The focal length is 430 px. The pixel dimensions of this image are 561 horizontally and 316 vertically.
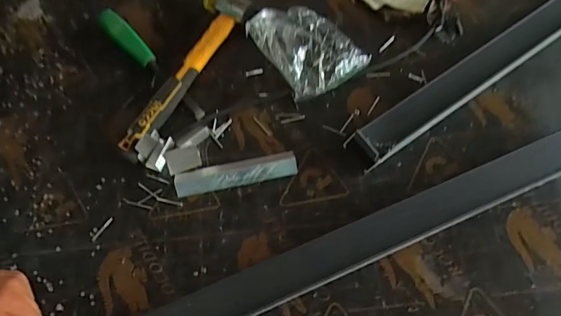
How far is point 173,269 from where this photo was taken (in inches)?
20.23

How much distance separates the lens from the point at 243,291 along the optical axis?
495 mm

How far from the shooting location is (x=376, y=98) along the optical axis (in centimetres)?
60.6

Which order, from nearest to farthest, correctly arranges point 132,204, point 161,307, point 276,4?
point 161,307 < point 132,204 < point 276,4

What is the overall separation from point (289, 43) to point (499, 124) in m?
0.31

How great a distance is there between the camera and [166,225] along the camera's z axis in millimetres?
534

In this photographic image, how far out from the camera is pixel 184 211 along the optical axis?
1.779 ft

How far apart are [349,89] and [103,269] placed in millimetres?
403

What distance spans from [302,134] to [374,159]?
10.4 centimetres

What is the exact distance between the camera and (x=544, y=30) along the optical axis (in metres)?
0.64

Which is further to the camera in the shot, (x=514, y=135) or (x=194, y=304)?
(x=514, y=135)

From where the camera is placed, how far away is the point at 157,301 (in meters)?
0.50

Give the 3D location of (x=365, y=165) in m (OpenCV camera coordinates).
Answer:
(0.112, 0.010, 0.563)

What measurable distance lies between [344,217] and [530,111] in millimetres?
307

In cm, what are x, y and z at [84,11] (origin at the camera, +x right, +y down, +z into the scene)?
(-31.6, -23.7, 68.6)

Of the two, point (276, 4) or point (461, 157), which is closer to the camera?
point (461, 157)

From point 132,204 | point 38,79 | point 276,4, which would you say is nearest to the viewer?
point 132,204

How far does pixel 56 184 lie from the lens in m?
0.56

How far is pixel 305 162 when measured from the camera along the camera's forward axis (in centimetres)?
57.1

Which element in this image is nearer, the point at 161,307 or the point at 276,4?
the point at 161,307

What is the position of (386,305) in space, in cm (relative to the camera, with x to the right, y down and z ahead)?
(12.3, 17.2, 49.4)

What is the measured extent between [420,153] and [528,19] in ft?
0.94

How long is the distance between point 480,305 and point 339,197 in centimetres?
20.5
